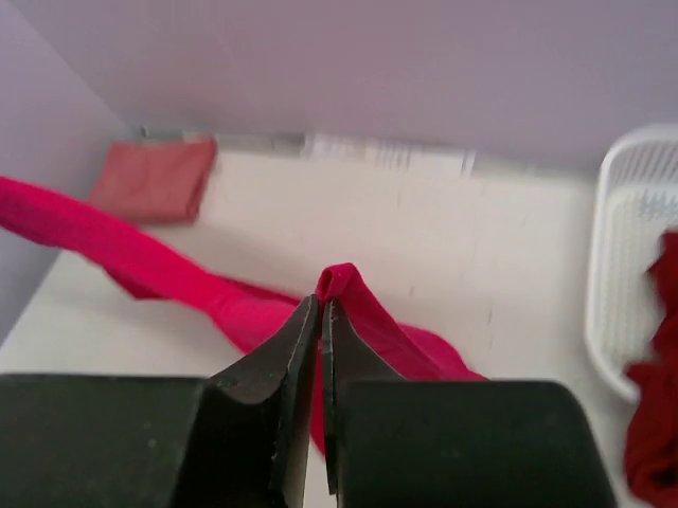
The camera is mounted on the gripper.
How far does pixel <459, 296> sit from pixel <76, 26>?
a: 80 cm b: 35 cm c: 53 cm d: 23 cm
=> a
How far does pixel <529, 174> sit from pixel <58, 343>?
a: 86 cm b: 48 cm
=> a
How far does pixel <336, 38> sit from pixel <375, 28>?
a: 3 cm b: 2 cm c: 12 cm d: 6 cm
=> d
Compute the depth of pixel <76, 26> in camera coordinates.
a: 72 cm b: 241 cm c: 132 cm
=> a
